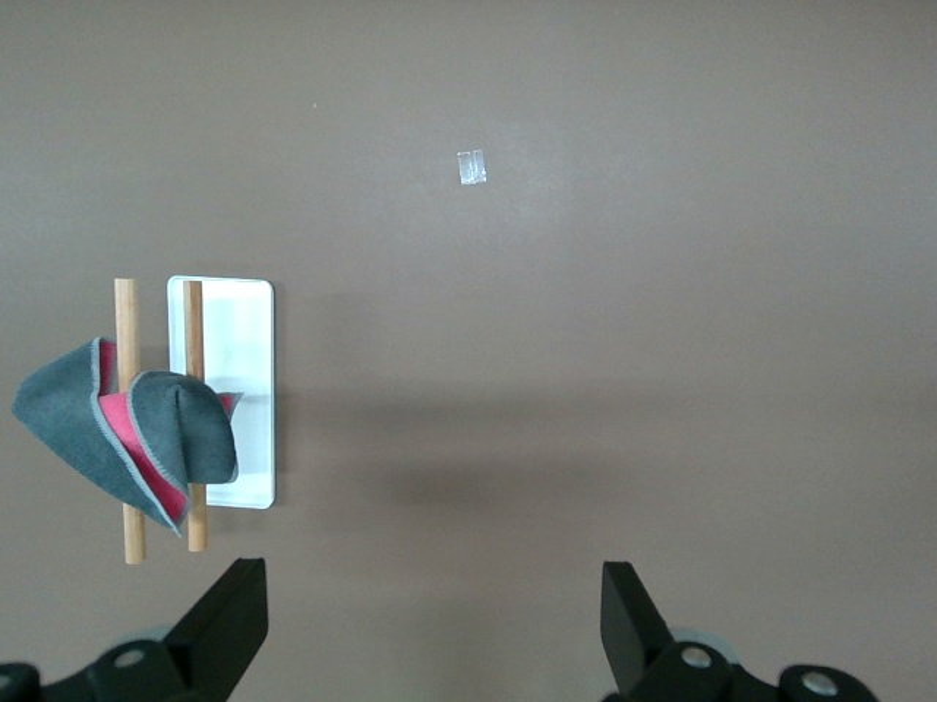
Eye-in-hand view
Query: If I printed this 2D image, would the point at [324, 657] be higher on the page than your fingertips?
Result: No.
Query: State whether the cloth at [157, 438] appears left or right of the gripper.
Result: Should be left.
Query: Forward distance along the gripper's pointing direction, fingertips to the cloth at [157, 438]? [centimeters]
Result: 26.8 cm forward.
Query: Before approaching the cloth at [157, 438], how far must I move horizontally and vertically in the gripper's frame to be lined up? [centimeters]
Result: You'd move 23.3 cm left and 2.4 cm down.
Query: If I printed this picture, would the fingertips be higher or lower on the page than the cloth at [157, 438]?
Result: In the picture, the fingertips appear lower than the cloth at [157, 438].
